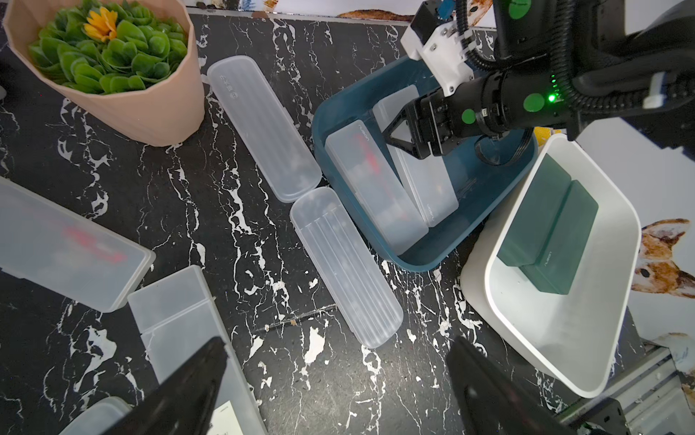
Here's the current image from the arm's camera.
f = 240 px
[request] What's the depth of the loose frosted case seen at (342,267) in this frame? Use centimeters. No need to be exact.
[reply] About 35 cm from the camera.
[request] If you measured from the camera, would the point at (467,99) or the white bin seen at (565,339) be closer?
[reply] The point at (467,99), by the look of it.
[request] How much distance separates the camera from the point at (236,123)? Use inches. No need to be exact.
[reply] Approximately 13 in.
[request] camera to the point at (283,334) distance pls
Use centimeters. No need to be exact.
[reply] It's 31 cm away.
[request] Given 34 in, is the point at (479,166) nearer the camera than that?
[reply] yep
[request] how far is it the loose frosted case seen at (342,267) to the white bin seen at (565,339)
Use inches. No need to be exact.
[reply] 16 in
